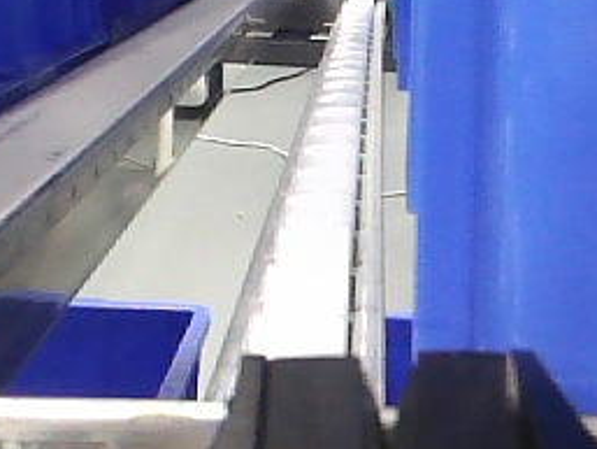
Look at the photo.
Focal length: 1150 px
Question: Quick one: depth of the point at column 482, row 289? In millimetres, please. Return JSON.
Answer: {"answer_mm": 214}

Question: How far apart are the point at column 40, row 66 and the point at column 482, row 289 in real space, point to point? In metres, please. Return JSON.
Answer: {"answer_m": 0.338}

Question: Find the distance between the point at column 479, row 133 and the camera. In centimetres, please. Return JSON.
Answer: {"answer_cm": 20.8}

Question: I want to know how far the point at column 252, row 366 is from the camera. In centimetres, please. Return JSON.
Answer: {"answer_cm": 11.2}

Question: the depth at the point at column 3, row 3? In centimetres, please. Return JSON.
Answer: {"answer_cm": 47.1}

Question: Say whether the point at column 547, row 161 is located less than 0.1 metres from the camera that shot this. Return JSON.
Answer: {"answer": false}

